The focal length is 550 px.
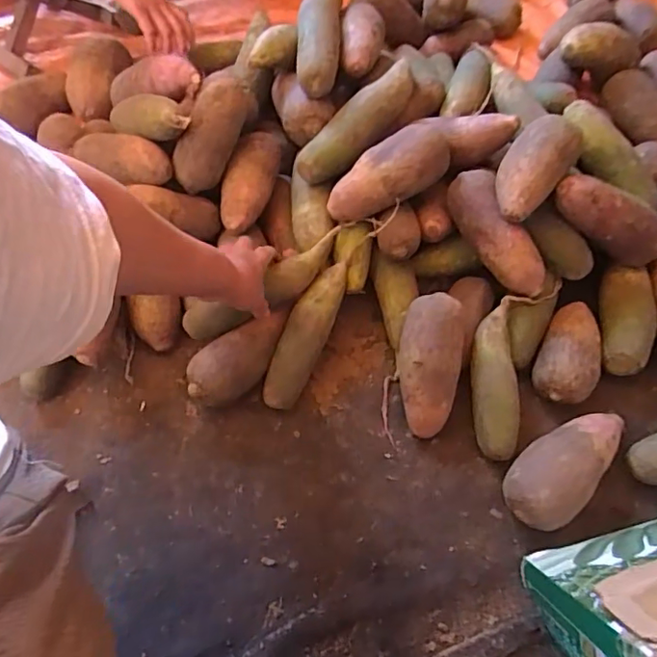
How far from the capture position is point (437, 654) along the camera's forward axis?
544 mm

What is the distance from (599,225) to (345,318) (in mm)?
325

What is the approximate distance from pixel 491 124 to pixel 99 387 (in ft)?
1.91

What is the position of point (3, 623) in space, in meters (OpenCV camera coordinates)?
(-0.142, 0.129, 0.240)

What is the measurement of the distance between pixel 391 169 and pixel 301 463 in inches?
14.12

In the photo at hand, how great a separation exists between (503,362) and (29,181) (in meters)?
0.52

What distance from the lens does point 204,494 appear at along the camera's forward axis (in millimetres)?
633

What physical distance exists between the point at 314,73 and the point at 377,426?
0.43 metres

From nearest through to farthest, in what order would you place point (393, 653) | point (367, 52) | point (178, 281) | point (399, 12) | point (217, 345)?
point (178, 281), point (393, 653), point (217, 345), point (367, 52), point (399, 12)

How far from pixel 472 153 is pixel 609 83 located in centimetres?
29.9

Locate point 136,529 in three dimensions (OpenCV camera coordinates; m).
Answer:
(-0.217, 0.227, 0.618)

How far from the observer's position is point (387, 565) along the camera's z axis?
587 millimetres

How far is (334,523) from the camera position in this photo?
0.61 m

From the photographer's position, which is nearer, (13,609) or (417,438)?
(13,609)

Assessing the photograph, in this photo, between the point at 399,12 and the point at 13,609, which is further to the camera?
the point at 399,12

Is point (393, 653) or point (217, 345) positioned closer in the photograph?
point (393, 653)

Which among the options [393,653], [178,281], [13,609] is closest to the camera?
[13,609]

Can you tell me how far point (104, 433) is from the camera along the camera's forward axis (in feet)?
2.21

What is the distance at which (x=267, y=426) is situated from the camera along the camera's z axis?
668 millimetres

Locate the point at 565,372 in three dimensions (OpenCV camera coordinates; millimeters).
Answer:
(265, 49, 614)

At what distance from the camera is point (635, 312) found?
0.64 m

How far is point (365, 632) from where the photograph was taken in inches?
22.13

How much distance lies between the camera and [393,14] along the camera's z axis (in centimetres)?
86.4
